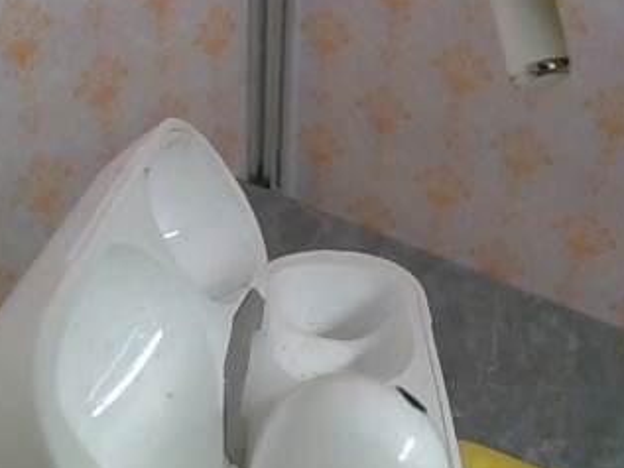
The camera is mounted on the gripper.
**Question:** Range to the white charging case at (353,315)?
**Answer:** About 95 mm

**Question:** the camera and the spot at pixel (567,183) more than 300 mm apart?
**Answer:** Yep

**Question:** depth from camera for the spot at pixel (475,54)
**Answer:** About 670 mm

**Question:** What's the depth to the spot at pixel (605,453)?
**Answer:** About 539 mm

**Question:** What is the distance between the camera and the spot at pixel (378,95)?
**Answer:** About 745 mm

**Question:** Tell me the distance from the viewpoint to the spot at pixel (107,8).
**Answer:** About 592 mm

